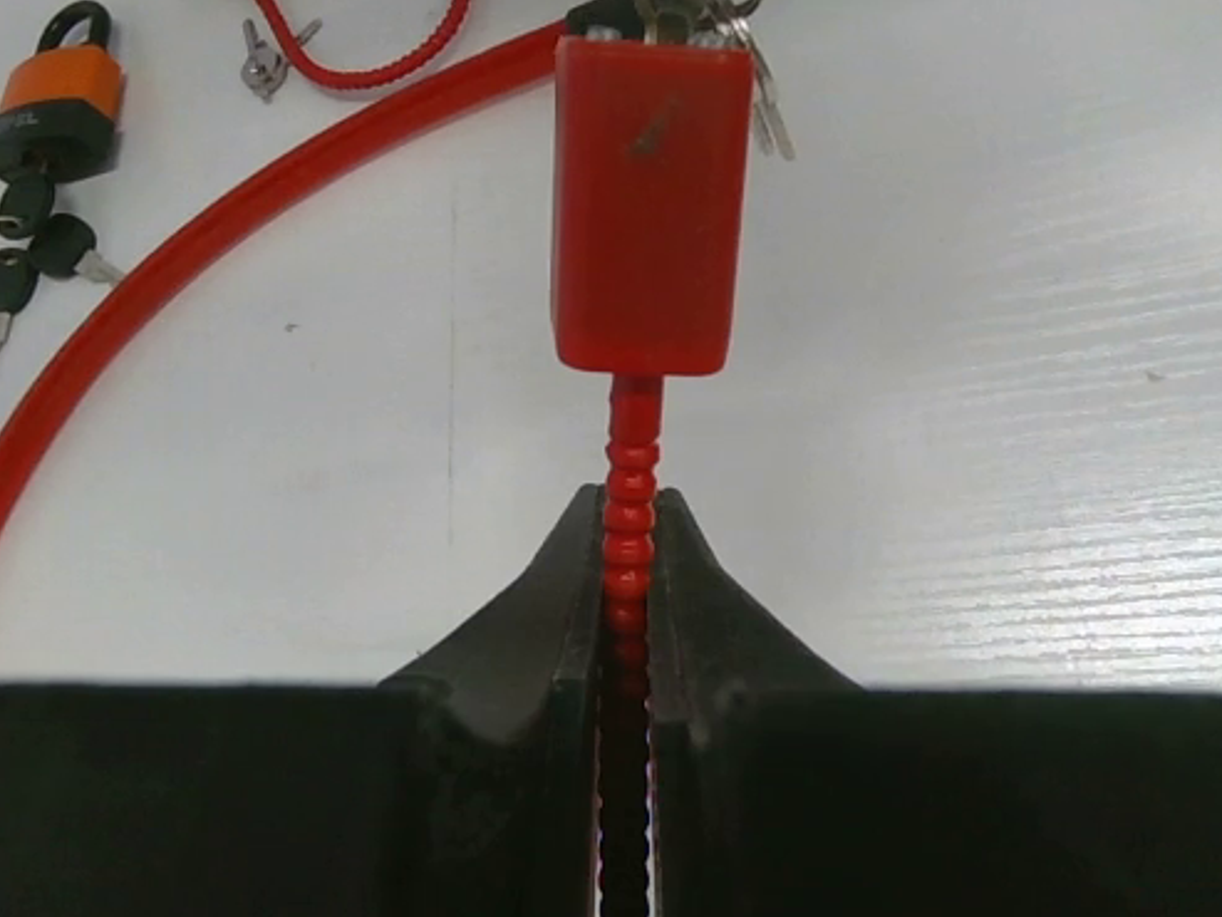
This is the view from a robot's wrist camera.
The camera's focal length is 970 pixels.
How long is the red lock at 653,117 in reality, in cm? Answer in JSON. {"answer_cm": 3.0}
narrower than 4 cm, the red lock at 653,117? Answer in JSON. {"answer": true}
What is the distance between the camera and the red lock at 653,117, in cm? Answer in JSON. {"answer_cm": 8.5}
